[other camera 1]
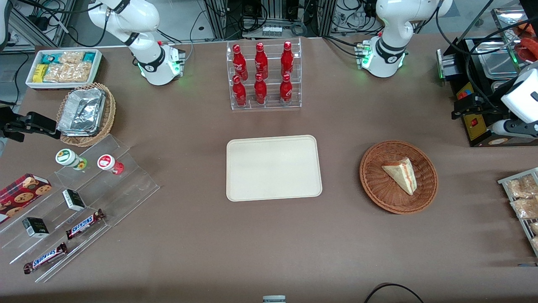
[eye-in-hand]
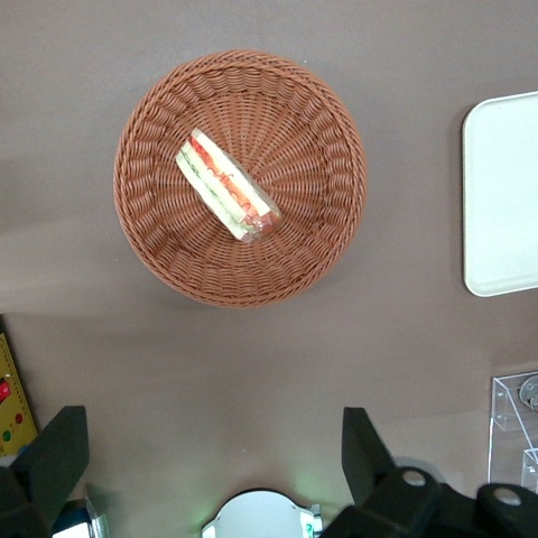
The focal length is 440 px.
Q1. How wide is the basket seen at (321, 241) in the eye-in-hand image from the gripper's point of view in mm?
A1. 289

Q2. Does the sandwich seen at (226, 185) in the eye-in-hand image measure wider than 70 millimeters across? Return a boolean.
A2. False

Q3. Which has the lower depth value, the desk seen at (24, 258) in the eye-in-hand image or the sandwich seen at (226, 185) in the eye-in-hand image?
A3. sandwich

